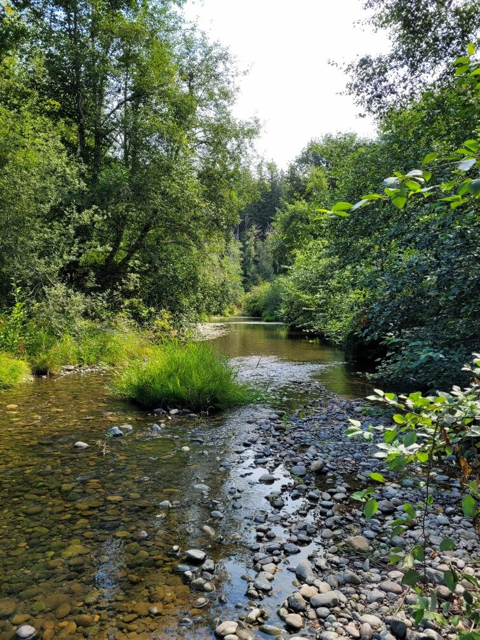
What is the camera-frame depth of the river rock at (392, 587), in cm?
314.8
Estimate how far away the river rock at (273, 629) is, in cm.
282.0
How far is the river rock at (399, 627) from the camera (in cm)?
273.2
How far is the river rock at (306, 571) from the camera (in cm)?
341.4
